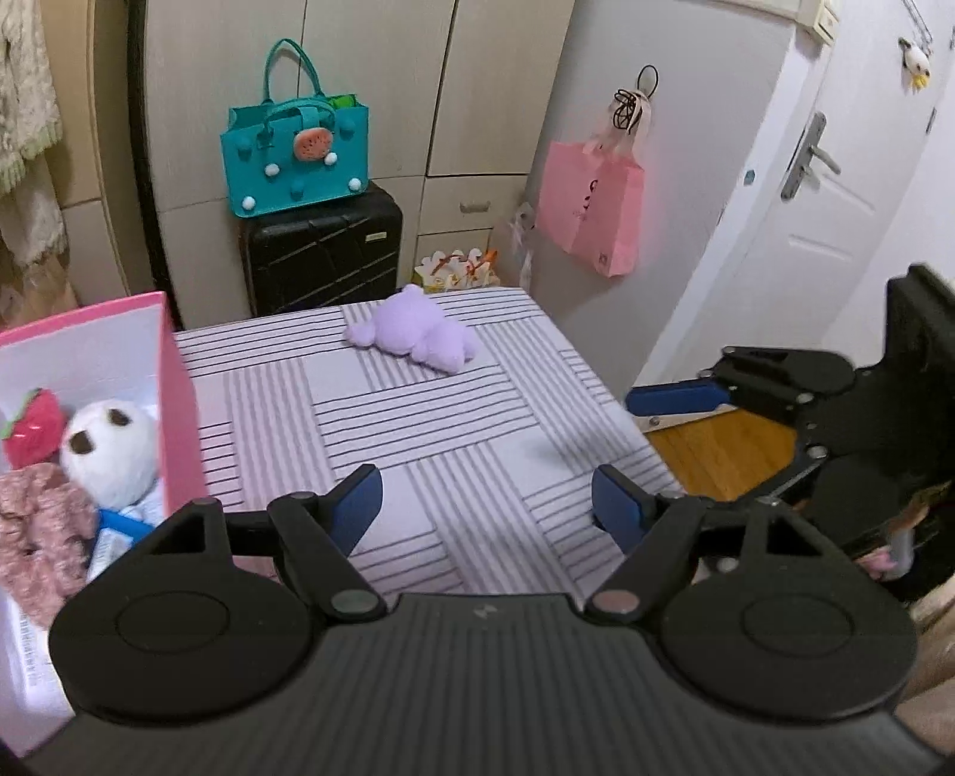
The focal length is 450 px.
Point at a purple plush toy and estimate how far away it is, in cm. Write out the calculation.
Pixel: (406, 324)
Endpoints: (373, 312), (478, 343)
Size in pixels = √((478 − 373)² + (343 − 312)²) = 109 px
Actual size ≈ 10.1 cm
Depth = focal length × actual size ÷ size in pixels = 450 × 10.1 ÷ 109 = 41.7 cm
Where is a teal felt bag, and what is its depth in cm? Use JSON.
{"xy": [296, 152], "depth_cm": 70.6}
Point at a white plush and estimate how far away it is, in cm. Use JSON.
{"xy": [111, 456], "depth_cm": 20.3}
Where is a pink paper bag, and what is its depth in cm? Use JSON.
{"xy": [591, 192], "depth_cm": 97.0}
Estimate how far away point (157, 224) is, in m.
0.796
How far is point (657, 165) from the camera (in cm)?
85.1
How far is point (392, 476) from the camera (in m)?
0.318
